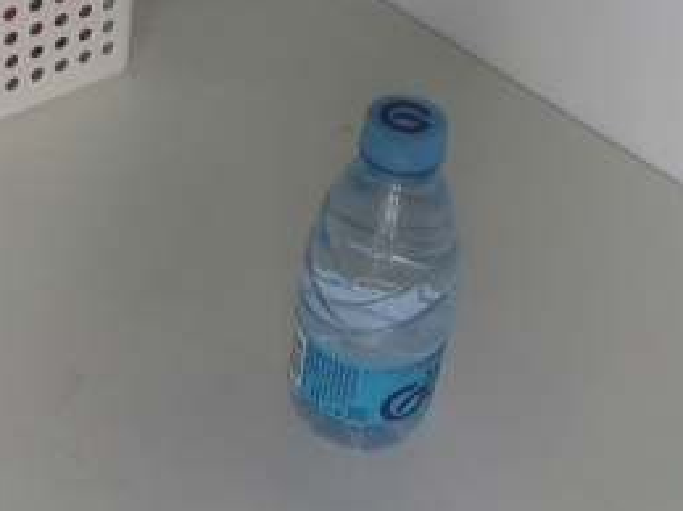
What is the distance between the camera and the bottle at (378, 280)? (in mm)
Maybe 455 mm.
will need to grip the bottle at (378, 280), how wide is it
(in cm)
About 5.9 cm across.
